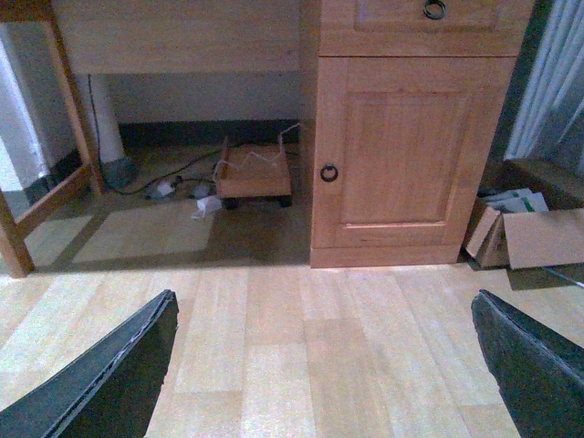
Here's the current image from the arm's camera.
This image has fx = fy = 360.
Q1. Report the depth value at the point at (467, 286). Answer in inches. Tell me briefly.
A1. The point at (467, 286) has a depth from the camera of 35.9 in.

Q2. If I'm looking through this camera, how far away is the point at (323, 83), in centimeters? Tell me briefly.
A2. The point at (323, 83) is at a depth of 76.5 cm.

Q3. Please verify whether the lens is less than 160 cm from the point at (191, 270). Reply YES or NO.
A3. YES.

